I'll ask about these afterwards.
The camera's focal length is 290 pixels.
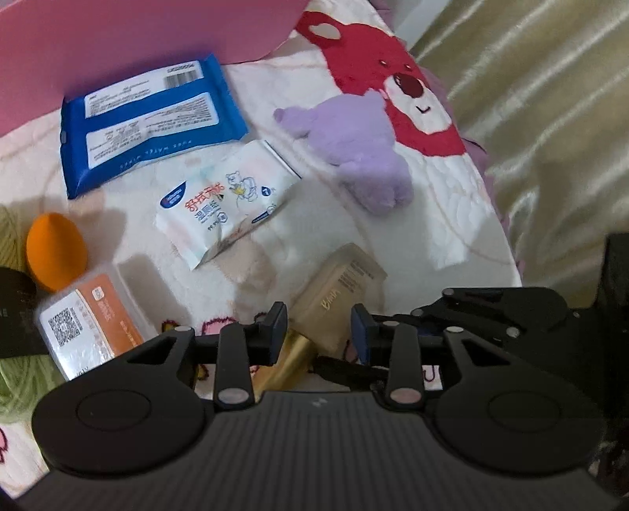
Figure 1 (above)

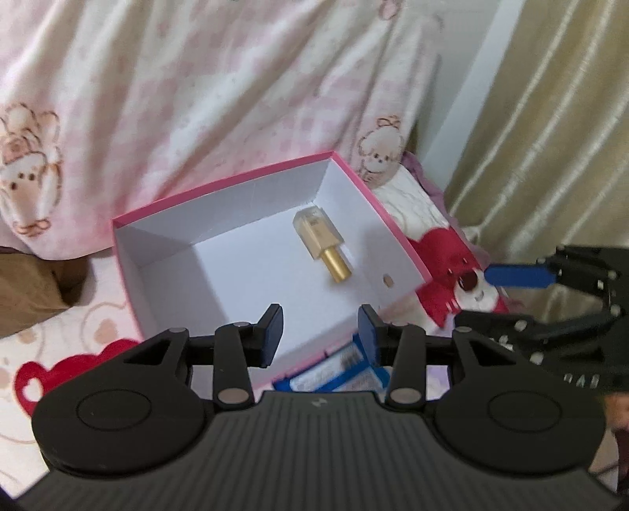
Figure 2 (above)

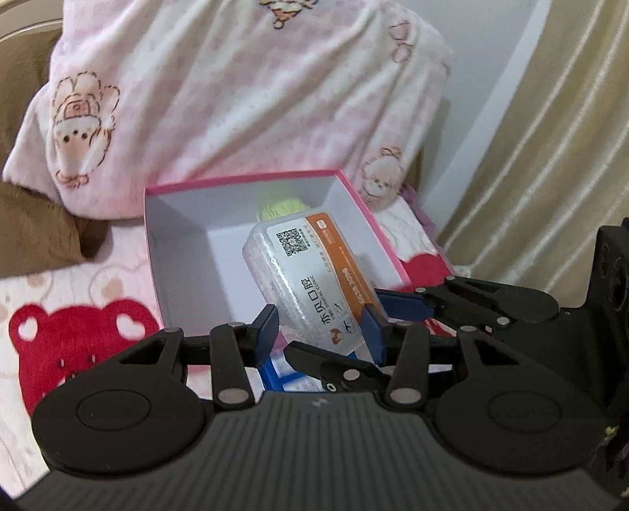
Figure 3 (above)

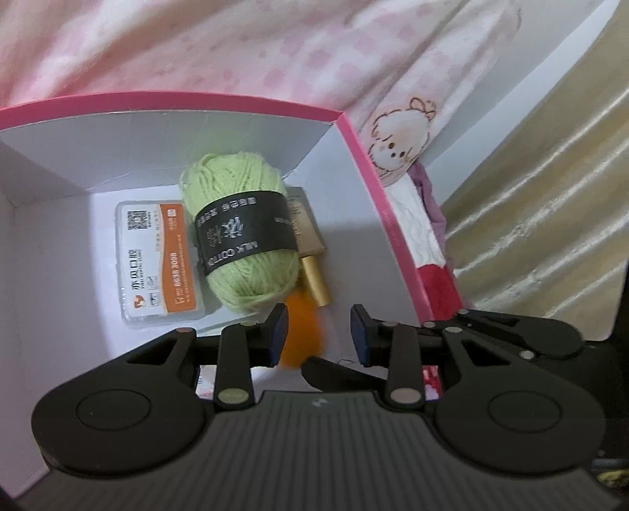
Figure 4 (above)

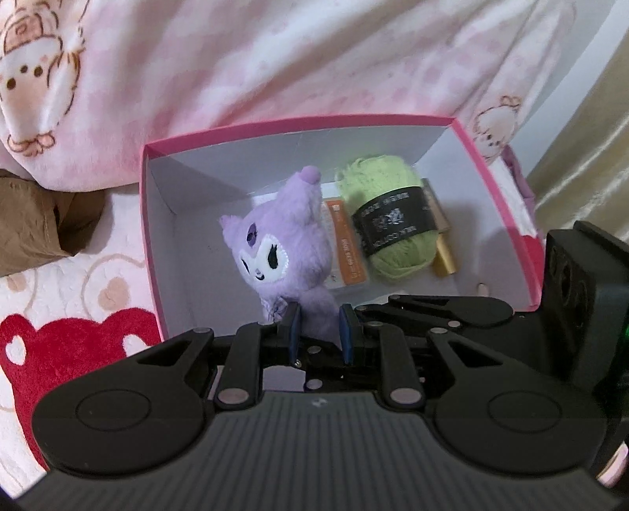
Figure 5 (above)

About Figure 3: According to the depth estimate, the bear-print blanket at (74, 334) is 26.6 centimetres from the camera.
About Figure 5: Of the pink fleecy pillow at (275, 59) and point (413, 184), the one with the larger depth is point (413, 184).
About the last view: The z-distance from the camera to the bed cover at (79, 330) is 19.9 centimetres.
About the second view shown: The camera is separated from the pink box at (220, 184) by 30.3 centimetres.
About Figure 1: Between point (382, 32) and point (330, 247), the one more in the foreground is point (330, 247).
